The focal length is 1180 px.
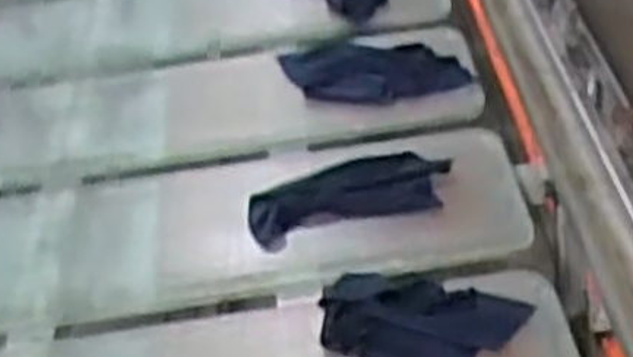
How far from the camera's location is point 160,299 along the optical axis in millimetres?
976

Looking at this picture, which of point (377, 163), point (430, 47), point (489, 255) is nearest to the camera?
point (489, 255)

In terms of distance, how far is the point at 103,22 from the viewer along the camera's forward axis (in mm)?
1382

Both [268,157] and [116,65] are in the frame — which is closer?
[268,157]

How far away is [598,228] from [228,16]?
58.4 cm

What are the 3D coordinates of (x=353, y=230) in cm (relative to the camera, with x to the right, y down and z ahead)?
(3.1, 4.4, 100.1)

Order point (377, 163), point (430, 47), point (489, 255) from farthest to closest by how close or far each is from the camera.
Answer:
point (430, 47) > point (377, 163) > point (489, 255)

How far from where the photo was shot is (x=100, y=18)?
4.538ft

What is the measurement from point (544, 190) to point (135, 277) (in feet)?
1.303

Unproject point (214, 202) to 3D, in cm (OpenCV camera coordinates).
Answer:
(-9.1, 2.2, 106.8)

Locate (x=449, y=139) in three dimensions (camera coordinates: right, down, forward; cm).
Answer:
(12.4, -3.6, 109.4)

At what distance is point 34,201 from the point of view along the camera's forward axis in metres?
1.089

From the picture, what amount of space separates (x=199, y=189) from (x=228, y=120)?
116 millimetres

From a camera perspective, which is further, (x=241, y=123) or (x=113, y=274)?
(x=241, y=123)

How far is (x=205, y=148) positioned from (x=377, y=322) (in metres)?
0.347

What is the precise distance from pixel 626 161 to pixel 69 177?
1.682 ft

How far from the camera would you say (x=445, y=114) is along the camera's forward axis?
3.679ft

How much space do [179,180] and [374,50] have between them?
0.866ft

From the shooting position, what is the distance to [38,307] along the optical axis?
0.978 meters

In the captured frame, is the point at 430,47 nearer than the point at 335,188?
No

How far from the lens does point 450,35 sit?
1274mm

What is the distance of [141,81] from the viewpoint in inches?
49.09

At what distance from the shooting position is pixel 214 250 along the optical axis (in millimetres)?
1009
